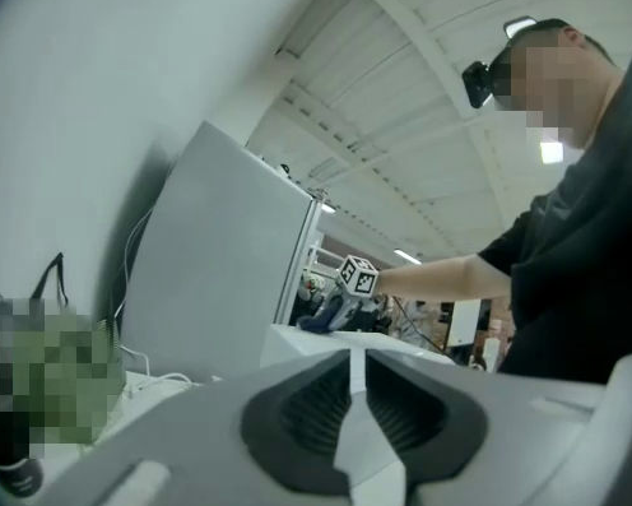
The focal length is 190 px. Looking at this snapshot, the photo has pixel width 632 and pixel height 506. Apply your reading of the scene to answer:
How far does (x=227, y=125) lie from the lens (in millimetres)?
1035

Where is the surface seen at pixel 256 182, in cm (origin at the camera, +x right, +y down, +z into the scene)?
(-20.4, -23.6, 63.6)

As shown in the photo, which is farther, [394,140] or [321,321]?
[394,140]

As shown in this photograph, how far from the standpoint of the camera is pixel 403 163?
7.164 feet

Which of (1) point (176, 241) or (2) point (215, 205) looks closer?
(1) point (176, 241)

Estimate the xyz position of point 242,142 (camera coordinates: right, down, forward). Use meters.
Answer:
(-0.480, -0.697, 1.124)

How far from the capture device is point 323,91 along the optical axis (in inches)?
62.53

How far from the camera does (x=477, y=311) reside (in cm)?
203.5

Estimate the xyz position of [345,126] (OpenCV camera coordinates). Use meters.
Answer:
(0.300, -1.436, 1.954)

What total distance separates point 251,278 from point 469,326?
2.567m

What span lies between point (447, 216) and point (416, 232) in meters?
0.987

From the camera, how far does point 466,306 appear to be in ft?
5.895

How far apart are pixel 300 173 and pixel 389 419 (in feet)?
11.634

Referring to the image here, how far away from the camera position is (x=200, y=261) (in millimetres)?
540

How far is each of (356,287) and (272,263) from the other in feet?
1.199

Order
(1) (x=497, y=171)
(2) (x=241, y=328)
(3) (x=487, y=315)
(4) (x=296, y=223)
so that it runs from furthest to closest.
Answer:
(3) (x=487, y=315)
(1) (x=497, y=171)
(4) (x=296, y=223)
(2) (x=241, y=328)

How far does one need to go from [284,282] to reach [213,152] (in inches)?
19.82

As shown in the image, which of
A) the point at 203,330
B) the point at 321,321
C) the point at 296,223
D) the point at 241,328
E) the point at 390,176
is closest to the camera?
the point at 321,321

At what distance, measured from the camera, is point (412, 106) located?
4.588ft

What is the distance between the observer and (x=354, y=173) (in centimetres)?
242.0

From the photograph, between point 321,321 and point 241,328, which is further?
point 241,328

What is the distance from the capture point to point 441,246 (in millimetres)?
3802

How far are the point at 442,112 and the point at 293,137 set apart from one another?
71.92 inches
